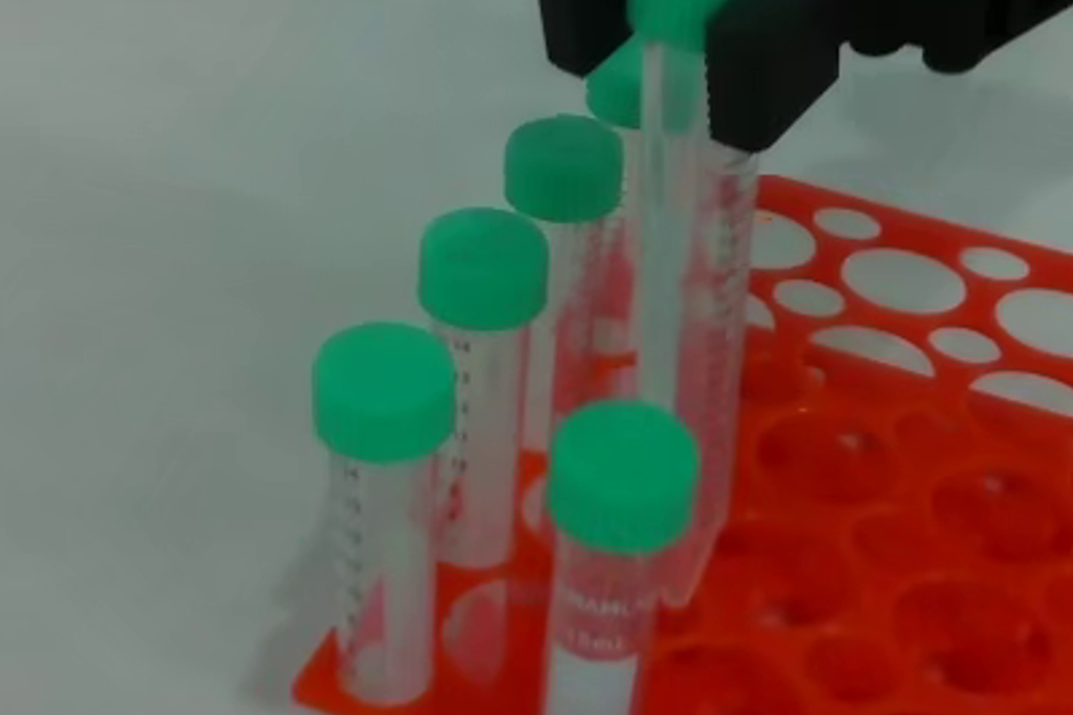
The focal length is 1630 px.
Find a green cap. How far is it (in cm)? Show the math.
Location: (625, 463)
Edge pixels: (615, 551), (631, 404)
Size in the image = √((631 - 615)² + (551 - 404)²) = 148 px
Physical size ≈ 2.1 cm
Depth = focal length · physical size / size in the image = 1630 · 2.1 / 148 = 23.1 cm
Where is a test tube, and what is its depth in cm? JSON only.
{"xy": [385, 374], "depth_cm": 23.2}
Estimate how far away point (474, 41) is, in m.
0.57
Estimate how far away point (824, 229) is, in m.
0.40
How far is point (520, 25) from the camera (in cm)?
58.4
